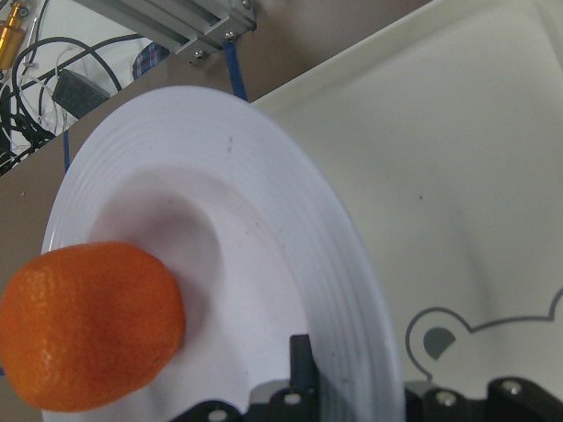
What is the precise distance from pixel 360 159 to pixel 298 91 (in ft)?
0.216

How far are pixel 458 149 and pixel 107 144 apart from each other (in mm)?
174

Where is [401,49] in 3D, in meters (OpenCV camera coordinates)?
(0.069, -0.093, 0.245)

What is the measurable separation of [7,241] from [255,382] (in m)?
0.465

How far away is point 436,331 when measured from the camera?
21.8 cm

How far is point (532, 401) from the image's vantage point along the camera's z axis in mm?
100

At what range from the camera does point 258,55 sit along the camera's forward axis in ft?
1.017

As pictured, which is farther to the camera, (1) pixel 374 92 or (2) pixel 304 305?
(1) pixel 374 92

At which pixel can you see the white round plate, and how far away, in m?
(267, 200), 0.140 m

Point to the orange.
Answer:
(87, 323)

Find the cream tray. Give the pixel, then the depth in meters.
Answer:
[469,153], 0.218 meters

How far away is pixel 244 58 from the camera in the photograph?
317mm

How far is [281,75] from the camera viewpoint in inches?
11.66

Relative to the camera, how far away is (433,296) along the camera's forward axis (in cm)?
22.0

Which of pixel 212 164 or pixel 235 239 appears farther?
pixel 235 239

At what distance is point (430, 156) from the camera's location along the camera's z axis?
0.749 feet

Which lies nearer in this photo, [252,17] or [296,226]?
[296,226]

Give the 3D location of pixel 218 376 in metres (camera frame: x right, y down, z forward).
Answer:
(-0.028, 0.075, 0.194)

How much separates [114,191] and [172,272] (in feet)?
0.150

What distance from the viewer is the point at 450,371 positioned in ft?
0.696
